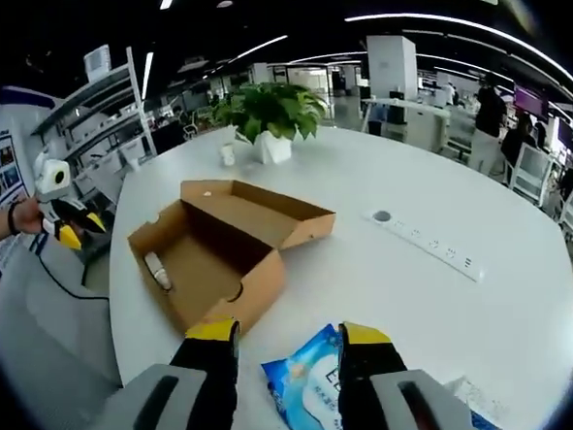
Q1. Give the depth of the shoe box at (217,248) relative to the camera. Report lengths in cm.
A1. 39.3 centimeters

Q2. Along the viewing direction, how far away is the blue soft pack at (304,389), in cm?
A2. 15.5 centimeters

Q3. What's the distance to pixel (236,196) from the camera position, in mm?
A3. 519 millimeters

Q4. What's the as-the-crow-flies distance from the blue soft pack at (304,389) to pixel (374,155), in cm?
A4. 75.0 centimeters

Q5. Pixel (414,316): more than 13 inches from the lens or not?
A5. No

